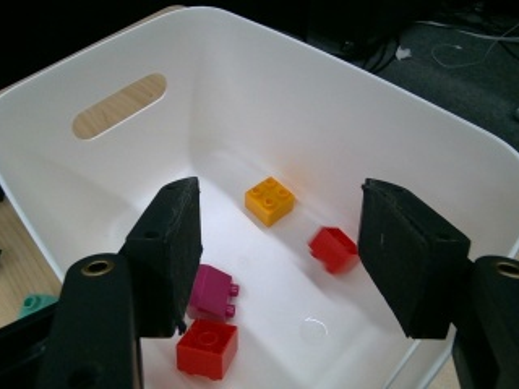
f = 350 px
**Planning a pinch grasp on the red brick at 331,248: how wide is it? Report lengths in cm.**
roughly 3.7 cm

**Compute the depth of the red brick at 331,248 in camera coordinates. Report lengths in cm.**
roughly 27.0 cm

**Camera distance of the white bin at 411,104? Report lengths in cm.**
roughly 18.6 cm

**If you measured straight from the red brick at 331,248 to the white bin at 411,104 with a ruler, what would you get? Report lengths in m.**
roughly 0.125 m

